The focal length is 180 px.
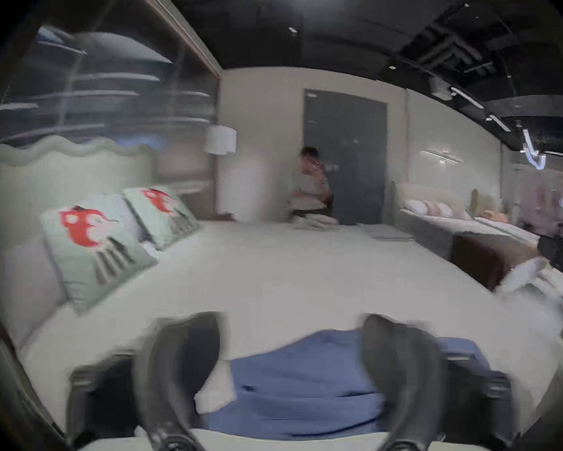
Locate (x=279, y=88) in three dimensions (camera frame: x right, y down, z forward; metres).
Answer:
(-0.061, -2.182, 2.435)

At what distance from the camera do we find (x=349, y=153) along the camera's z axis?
8.734 ft

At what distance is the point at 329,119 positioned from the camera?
2.540 m

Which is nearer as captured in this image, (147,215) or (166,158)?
(147,215)

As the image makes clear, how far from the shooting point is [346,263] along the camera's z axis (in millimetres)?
714

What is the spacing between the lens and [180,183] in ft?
5.926

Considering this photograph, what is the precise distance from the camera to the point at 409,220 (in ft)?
7.445

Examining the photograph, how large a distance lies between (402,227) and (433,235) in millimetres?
728

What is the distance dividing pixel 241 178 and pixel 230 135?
883 millimetres

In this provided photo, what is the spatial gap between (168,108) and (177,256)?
1638 mm

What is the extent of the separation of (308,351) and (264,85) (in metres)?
3.296

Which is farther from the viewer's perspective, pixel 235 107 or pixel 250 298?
pixel 235 107

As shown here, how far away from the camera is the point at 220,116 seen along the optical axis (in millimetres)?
2570

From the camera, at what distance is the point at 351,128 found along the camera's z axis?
2.557 meters

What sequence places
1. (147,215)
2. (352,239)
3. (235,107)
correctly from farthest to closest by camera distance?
(235,107) → (352,239) → (147,215)

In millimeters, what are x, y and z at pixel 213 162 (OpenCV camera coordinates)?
(-1041, -969, 2609)

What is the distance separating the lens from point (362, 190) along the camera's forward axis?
9.200 ft

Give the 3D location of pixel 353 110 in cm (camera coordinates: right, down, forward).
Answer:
(113.2, -188.7, 247.1)

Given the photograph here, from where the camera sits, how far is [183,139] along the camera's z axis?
1785 mm

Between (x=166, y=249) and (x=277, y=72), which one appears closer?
(x=166, y=249)

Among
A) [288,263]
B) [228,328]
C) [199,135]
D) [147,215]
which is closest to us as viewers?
[228,328]

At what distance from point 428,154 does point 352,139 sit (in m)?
1.574

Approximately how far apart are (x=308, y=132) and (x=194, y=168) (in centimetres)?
174.4
